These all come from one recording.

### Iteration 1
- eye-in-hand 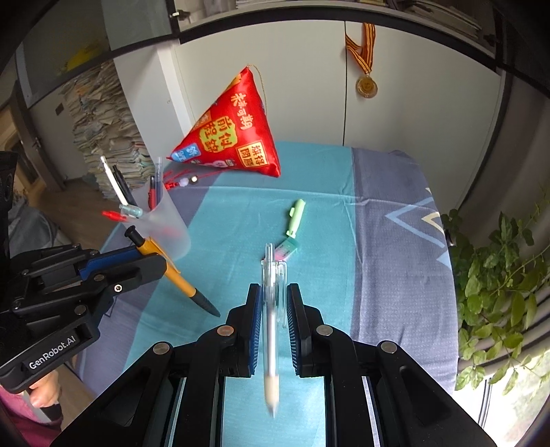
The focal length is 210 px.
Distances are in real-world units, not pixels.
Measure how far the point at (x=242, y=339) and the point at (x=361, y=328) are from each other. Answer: approximately 17.5 cm
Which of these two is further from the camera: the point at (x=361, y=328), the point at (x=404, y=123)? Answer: the point at (x=404, y=123)
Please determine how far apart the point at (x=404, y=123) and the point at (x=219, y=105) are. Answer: approximately 53.2 cm
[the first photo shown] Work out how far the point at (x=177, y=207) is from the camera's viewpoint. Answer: approximately 35.3 cm

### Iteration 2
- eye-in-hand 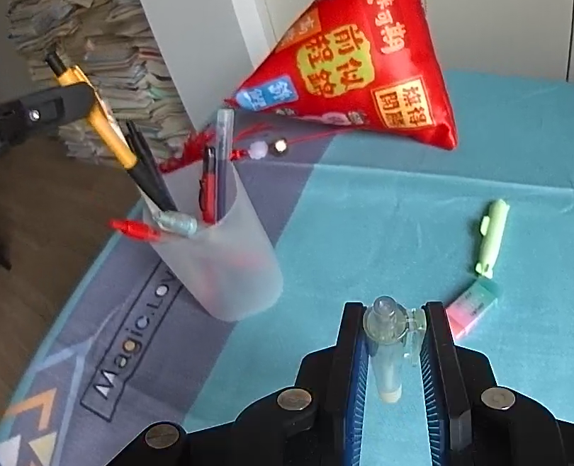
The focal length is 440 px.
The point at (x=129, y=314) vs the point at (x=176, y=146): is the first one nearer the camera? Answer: yes

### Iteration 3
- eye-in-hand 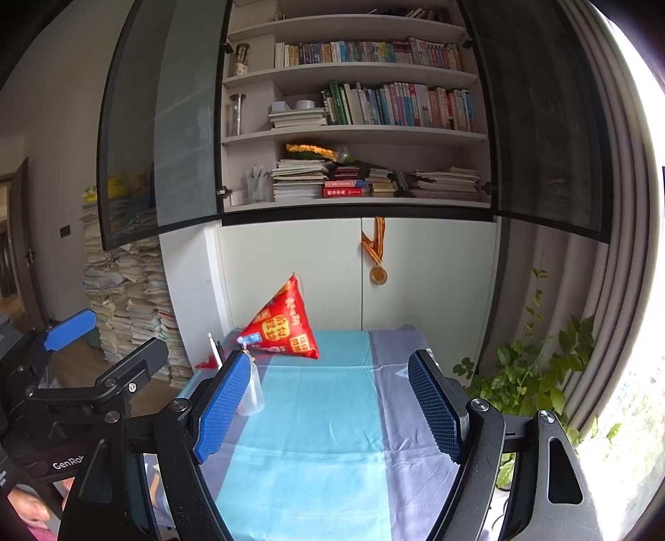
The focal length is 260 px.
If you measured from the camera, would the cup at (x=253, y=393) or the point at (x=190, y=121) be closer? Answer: the cup at (x=253, y=393)
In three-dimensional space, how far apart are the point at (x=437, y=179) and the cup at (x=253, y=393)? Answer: approximately 94.8 cm
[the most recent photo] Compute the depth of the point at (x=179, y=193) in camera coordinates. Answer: approximately 66.7 cm
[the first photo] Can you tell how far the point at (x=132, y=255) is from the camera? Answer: approximately 12.1 cm
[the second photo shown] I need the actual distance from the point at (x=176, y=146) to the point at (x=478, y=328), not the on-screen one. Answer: approximately 109.1 cm
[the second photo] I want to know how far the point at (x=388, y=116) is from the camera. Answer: approximately 36.1 cm
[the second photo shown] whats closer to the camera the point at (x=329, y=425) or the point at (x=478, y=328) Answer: the point at (x=329, y=425)
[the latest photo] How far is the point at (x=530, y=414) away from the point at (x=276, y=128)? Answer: approximately 124.5 cm
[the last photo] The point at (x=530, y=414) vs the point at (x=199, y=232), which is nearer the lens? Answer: the point at (x=530, y=414)
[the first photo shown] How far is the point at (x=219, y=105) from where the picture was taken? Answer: approximately 30.4 cm
